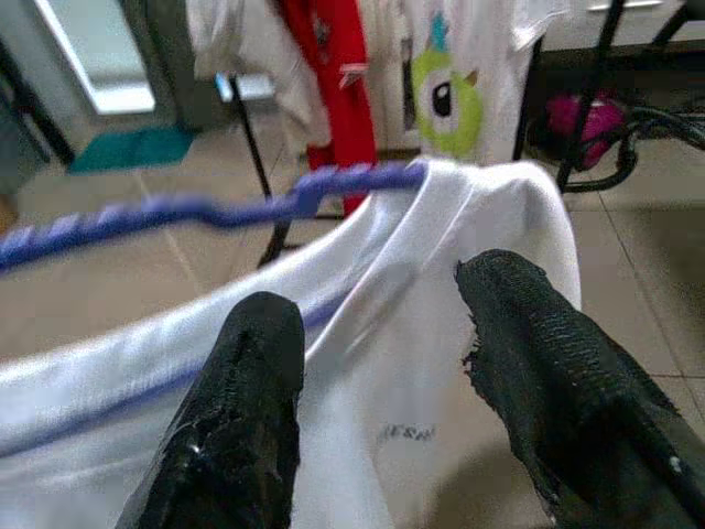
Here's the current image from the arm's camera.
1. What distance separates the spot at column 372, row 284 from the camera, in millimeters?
That's 150 millimeters.
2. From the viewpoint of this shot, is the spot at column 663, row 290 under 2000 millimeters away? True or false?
True.
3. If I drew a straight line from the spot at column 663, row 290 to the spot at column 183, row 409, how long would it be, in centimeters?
123.2 centimeters or so.
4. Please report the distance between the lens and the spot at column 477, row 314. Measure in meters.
The camera is 0.091 meters from the spot at column 477, row 314.
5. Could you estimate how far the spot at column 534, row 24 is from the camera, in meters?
0.726 meters.
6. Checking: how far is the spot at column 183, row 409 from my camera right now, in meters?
Around 0.066 meters.
